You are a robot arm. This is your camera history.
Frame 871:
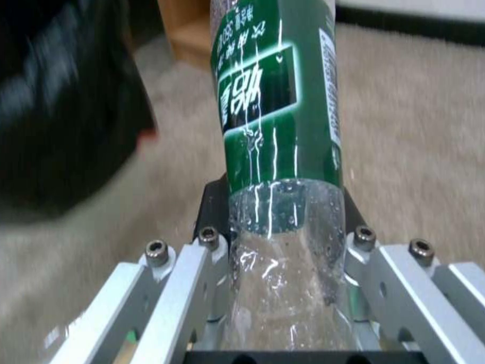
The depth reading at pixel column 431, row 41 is 27 inches.
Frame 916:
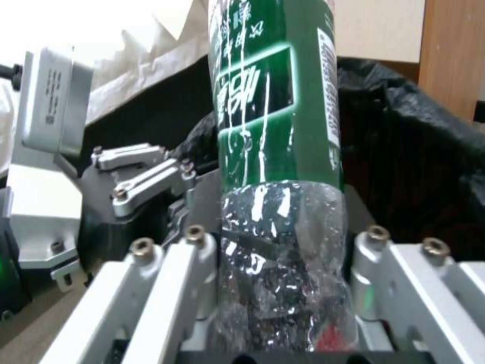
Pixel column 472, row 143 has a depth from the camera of 6 inches.
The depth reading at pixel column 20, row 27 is 18 inches.
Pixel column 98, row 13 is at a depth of 20 inches.
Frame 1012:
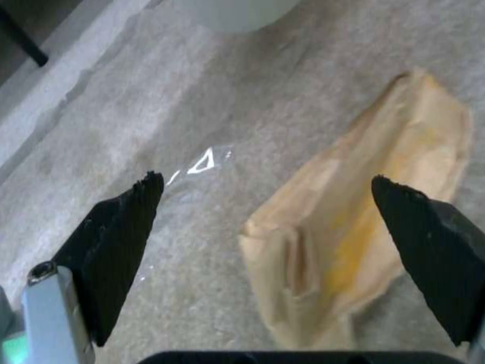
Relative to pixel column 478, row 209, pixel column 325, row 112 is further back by 3 inches.
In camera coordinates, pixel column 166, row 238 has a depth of 10 inches.
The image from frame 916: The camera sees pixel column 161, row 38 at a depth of 22 inches.
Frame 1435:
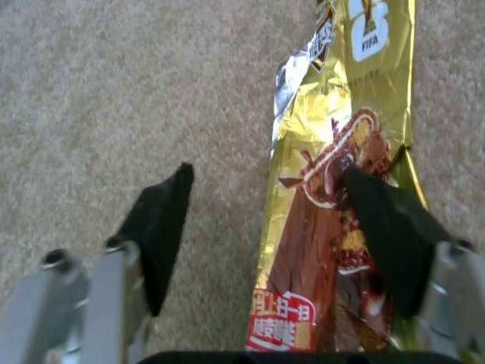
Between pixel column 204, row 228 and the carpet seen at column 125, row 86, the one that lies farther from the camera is the carpet seen at column 125, row 86.
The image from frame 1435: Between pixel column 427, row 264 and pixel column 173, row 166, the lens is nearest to pixel column 427, row 264.
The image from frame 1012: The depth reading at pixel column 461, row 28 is 9 inches.
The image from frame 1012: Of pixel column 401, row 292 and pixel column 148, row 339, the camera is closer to pixel column 401, row 292.
